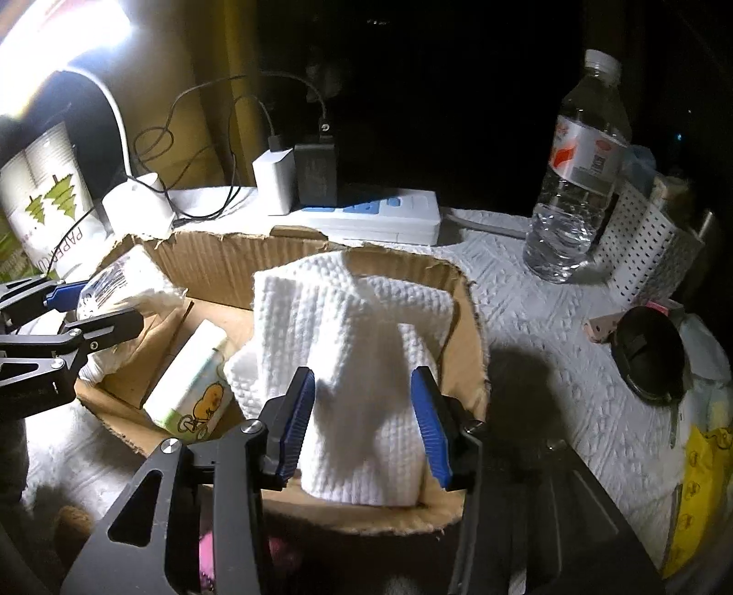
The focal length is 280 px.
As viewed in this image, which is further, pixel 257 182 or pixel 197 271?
pixel 257 182

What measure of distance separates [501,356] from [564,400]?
0.06m

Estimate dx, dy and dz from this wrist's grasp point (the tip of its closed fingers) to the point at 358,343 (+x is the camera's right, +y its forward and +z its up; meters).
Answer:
(-0.004, 0.002, 0.016)

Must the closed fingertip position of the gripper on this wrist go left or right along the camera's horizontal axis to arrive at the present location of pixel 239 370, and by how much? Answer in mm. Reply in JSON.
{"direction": "left", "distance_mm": 68}

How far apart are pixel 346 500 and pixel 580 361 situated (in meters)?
0.20

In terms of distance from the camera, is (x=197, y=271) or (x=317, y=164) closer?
(x=197, y=271)

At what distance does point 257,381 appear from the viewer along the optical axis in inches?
5.41

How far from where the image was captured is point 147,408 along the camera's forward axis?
106 millimetres

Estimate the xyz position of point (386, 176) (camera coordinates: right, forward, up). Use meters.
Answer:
(0.026, 0.301, 0.140)

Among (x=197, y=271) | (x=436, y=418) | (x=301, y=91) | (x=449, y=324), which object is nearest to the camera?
(x=436, y=418)

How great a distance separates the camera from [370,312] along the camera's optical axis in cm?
13.7

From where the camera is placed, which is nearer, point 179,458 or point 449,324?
point 179,458

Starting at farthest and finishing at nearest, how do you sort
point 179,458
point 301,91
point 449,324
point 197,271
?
1. point 301,91
2. point 197,271
3. point 449,324
4. point 179,458

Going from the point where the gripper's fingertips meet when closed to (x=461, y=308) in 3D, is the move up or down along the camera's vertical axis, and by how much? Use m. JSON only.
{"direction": "up", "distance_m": 0.031}

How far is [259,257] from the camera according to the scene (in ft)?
0.56

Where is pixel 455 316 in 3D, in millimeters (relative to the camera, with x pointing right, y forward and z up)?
(49, 144, -9)

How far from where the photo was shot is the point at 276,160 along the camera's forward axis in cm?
22.5

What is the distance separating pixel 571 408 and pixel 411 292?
0.496ft

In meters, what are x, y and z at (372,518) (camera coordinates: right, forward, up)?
(0.003, 0.084, -0.084)

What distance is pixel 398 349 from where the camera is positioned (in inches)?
5.66

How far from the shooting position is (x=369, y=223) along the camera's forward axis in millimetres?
259

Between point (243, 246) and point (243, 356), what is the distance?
2.78 inches

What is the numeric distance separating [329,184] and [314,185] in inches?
0.58

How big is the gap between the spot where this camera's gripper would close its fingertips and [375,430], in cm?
3.1

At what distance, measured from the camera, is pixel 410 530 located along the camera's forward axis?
68mm

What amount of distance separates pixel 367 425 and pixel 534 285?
206 millimetres

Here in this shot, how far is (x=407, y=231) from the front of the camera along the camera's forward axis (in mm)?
261
